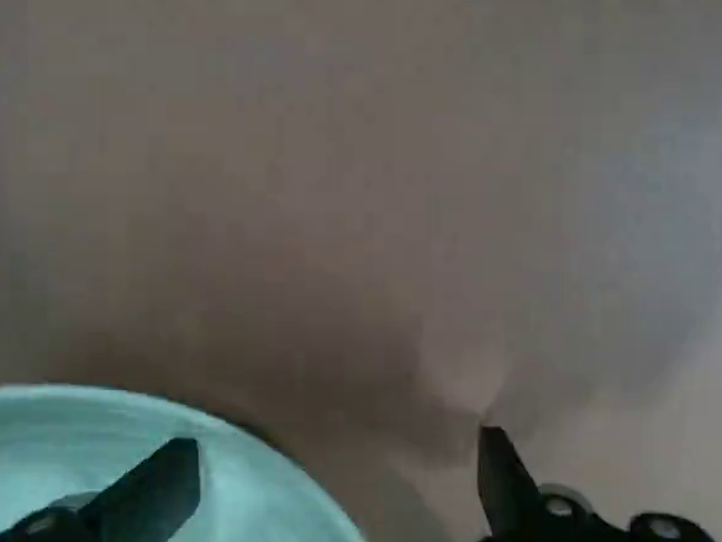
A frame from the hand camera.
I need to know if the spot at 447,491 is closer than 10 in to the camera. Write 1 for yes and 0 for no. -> 1
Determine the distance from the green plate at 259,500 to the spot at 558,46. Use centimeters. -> 15.1 cm
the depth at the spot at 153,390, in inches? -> 5.4 in
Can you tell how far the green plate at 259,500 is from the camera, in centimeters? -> 14.6 cm
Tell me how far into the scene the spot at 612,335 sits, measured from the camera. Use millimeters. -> 139 mm
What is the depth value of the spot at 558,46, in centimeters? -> 11.5 cm
